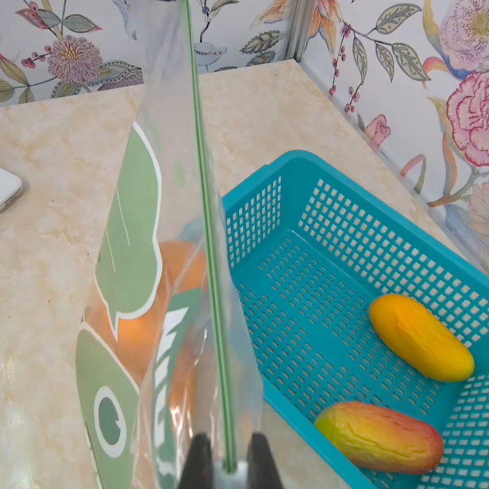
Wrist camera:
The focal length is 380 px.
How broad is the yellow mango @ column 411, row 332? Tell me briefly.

Looks like 2.2 inches.

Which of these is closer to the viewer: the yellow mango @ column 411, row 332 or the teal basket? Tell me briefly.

That's the yellow mango.

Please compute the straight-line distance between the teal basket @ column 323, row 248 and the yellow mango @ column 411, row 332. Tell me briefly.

Somewhere around 5.9 inches.

